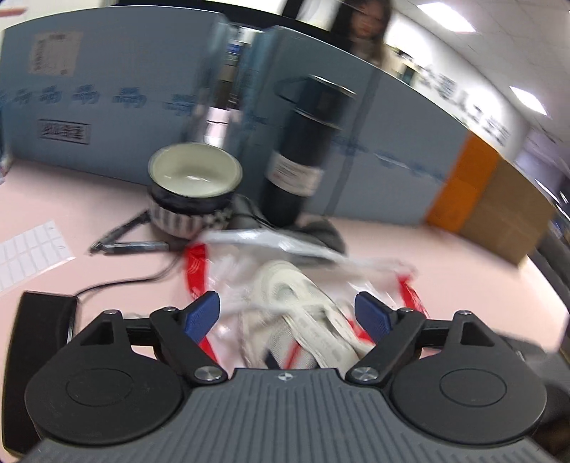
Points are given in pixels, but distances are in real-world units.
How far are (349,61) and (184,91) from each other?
9.26 inches

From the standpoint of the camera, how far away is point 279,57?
11.58 inches

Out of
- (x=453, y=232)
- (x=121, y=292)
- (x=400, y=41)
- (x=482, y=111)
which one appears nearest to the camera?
(x=121, y=292)

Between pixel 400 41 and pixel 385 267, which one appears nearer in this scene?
pixel 385 267

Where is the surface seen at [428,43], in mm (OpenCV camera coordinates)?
(2338, -3096, 3079)

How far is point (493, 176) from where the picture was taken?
1.924 ft

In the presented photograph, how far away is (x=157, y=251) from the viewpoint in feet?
0.944

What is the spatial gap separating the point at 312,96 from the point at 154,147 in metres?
0.242

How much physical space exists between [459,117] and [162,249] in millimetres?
5362

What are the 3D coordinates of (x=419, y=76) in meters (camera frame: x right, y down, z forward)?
(2.168, -2.513, 3.378)

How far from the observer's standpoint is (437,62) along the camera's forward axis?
3269 millimetres

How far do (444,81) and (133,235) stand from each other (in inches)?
198.28

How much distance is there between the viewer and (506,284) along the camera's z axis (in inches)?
22.40

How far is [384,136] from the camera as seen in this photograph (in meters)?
0.418

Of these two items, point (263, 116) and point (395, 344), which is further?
point (263, 116)

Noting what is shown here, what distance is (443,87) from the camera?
138.82 inches

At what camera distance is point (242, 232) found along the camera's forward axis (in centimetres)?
29.0

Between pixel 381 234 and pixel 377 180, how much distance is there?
4.42 inches

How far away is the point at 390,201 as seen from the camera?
1.722 feet

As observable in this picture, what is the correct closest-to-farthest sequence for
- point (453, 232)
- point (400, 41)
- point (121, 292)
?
point (121, 292), point (453, 232), point (400, 41)

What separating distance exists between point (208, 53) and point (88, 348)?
0.360 m

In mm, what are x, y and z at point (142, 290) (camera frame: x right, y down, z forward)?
(-145, 59, 239)

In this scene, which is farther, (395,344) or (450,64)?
(450,64)
